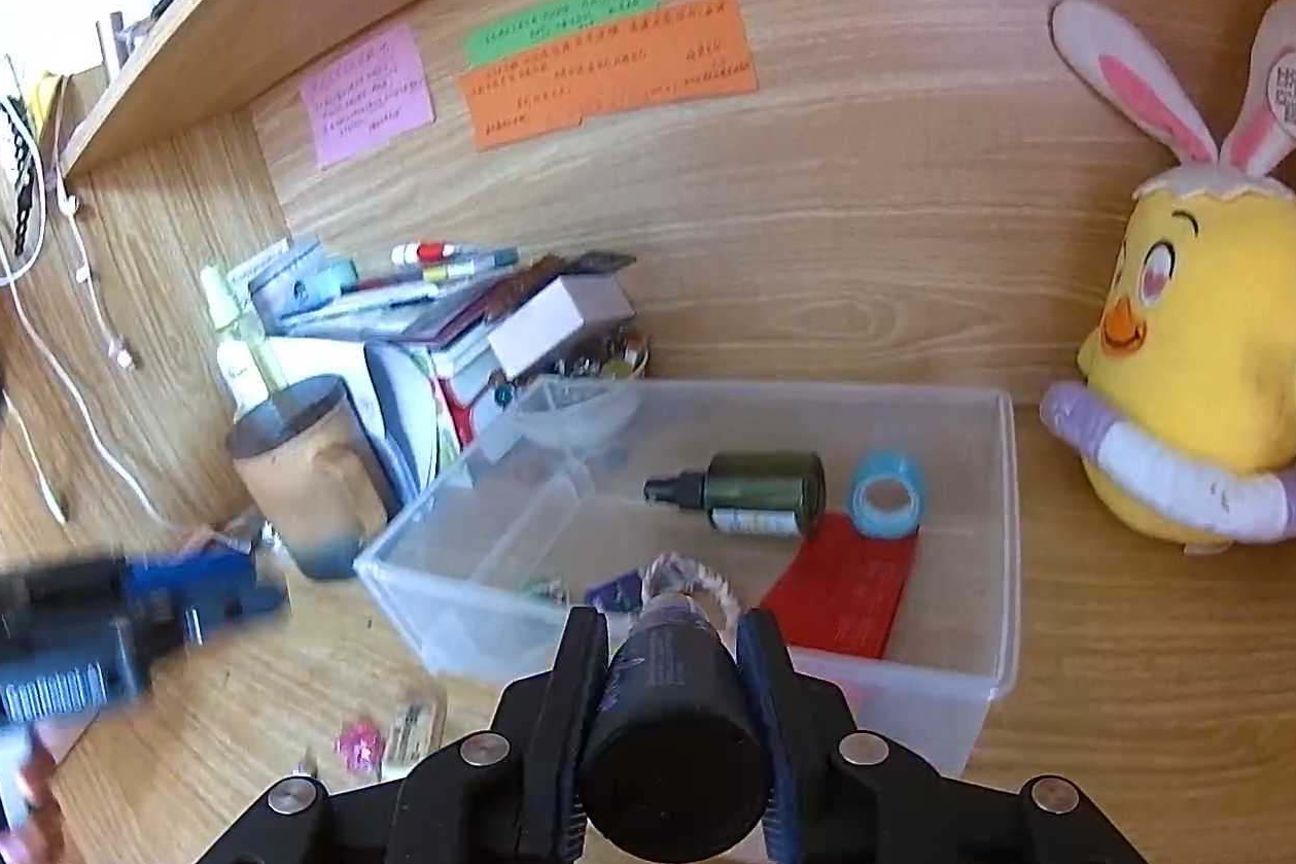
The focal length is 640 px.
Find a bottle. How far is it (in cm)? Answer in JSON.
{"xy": [755, 489], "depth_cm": 30.6}
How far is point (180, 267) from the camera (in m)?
0.418
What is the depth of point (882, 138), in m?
0.313
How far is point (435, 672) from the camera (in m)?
0.302
